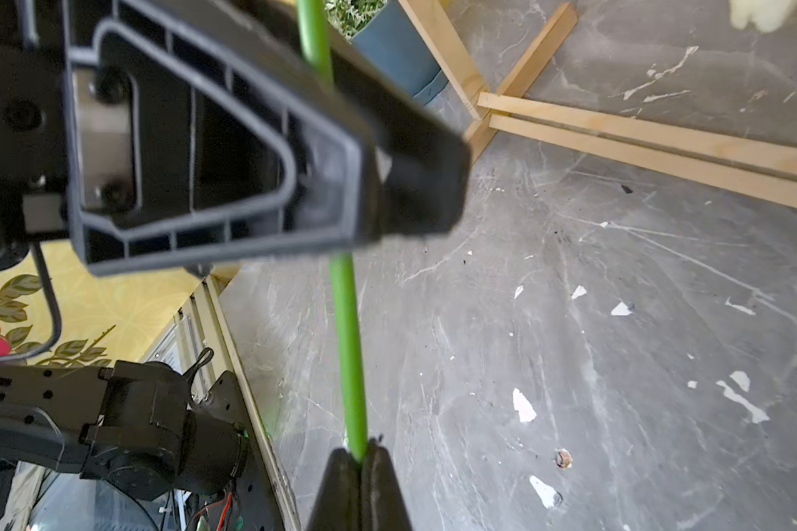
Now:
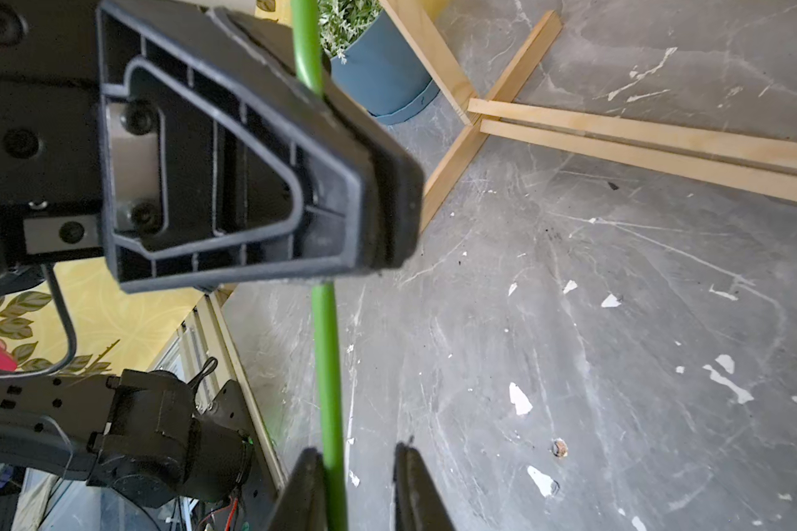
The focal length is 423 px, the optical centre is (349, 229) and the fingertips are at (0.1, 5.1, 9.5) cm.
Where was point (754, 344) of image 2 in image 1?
[771, 362]
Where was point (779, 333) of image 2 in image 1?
out of view
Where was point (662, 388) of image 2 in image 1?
[673, 402]
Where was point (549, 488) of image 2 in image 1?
[552, 500]
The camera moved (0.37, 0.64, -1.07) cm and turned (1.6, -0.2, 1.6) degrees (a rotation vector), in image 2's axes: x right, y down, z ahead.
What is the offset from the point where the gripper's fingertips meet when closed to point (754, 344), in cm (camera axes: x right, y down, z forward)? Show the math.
Same point in image 1: (771, 362)
Lens distortion: small
Corrected for the turn = (771, 362) rotated by (-1.6, 0.2, -1.6) degrees = (781, 364)
Parallax in x = 781 - 754 = 27 px
Pixels from centre = 781 - 349 = 432 px
Depth = (focal length × move right - pixels from centre × move ahead) / parallax = (423 × 0.37 - 432 × (-1.07)) / 27 = (156.51 - (-462.24)) / 27 = 618.75 / 27 = 22.9 cm
Right of the camera ≈ 21.9 cm
Down from the camera ≈ 5.8 cm
From the fingertips = (right, down, depth) - fingertips = (21.9, 5.8, 22.9) - (0.1, 5.1, 9.5) = (21.8, 0.7, 13.4) cm
Is that point where the fingertips would close? no
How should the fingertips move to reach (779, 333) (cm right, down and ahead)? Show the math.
Same point in image 1: out of view, so can't triangulate
Depth ≈ 22.5 cm
Right of the camera ≈ 22.9 cm
Down from the camera ≈ 5.2 cm
From the fingertips = (right, down, depth) - fingertips = (22.9, 5.2, 22.5) - (0.1, 5.1, 9.5) = (22.8, 0.1, 13.0) cm
Is that point where the fingertips would close? no
